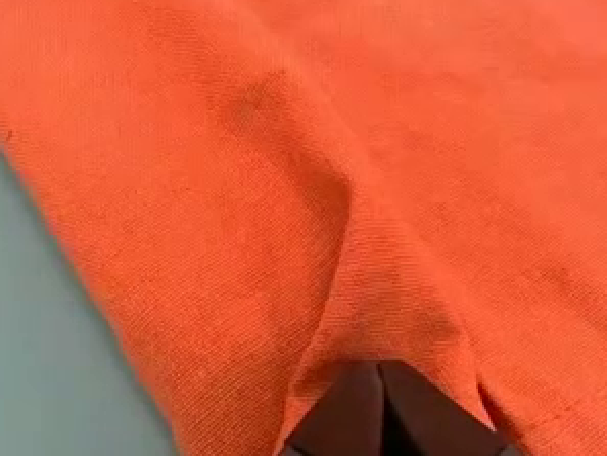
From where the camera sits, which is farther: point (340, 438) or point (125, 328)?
point (125, 328)

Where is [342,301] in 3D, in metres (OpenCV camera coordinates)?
(0.007, 0.014, 0.125)

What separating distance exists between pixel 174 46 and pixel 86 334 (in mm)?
70

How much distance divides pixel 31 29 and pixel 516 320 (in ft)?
0.415

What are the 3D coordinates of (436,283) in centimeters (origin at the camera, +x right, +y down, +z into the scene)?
(2.6, 1.1, 12.8)

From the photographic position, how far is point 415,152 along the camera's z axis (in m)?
0.145

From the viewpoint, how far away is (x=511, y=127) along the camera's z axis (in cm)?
14.7

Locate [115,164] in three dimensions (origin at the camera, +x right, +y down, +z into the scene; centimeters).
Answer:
(-4.0, -1.3, 14.3)

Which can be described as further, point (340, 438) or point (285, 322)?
point (285, 322)

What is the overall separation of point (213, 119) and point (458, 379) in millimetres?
76

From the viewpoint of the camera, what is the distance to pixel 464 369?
12.0 cm

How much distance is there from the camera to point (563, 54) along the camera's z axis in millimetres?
154

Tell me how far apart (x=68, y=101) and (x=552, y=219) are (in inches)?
4.25

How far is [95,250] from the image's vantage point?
0.133m

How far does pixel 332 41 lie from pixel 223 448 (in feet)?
0.312

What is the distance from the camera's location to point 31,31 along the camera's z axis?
0.157 meters

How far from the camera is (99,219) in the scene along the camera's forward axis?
136 millimetres

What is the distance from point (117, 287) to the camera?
0.425 ft

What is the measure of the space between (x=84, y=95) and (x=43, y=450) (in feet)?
0.259

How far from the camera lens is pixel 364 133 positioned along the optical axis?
147 millimetres

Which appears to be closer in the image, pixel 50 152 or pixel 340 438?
pixel 340 438
